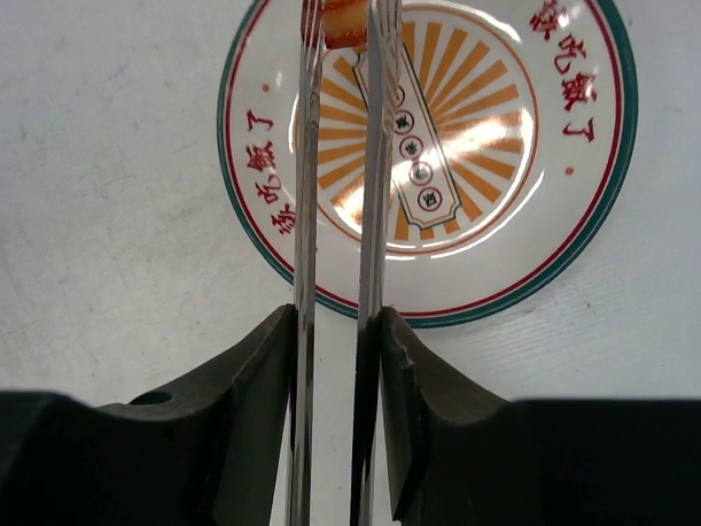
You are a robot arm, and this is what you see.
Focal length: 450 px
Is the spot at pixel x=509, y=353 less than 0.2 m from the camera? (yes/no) No.
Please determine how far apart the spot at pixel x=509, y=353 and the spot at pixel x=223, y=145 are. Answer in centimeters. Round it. roughly 19 cm
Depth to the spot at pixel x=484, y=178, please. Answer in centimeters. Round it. Estimated at 23 cm.
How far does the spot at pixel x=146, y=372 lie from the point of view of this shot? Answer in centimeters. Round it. Approximately 29 cm.
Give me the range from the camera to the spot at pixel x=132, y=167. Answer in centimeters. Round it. Depth: 27 cm.
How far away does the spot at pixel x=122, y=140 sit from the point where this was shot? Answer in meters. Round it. Looks like 0.27 m.
